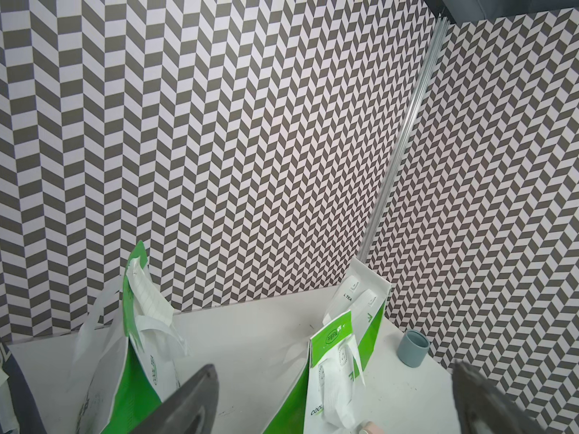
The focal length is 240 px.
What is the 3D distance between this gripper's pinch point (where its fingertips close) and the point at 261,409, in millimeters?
471

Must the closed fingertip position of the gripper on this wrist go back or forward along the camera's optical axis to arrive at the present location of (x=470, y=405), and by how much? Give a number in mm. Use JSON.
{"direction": "back", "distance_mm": 23}

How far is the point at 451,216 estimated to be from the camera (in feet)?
2.345

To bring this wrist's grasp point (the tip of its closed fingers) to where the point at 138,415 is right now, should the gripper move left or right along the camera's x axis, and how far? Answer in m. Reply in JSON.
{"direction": "left", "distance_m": 0.183}

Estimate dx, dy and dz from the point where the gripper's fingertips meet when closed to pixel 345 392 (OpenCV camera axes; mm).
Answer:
(65, 174, 228)

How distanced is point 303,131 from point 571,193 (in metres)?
0.666

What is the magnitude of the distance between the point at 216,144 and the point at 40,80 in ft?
0.841

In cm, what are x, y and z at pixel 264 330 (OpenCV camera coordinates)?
(-6.2, 28.5, 64.7)

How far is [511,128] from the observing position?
0.597 metres

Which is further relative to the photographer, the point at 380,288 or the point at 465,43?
the point at 465,43

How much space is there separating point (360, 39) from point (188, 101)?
471 mm

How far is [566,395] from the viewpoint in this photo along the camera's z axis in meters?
0.470

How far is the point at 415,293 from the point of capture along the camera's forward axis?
2.630 ft

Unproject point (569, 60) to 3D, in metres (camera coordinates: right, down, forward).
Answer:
(0.661, -0.353, 0.511)

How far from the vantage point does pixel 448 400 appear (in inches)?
21.47

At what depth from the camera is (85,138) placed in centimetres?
47.7

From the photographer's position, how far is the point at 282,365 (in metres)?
0.557

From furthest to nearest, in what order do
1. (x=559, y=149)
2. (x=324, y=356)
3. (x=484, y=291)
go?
(x=484, y=291) → (x=559, y=149) → (x=324, y=356)

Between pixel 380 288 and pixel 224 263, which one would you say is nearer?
pixel 380 288

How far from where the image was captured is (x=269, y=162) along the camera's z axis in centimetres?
65.6

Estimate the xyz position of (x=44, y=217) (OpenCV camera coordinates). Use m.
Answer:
(-0.416, 0.003, 0.487)

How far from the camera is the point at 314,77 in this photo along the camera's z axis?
0.634m

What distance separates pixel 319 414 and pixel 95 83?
576 millimetres

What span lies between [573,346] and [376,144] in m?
0.728

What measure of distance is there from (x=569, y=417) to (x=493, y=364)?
172 millimetres

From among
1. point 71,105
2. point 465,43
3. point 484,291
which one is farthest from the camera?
point 465,43

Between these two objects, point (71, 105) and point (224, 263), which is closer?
point (71, 105)
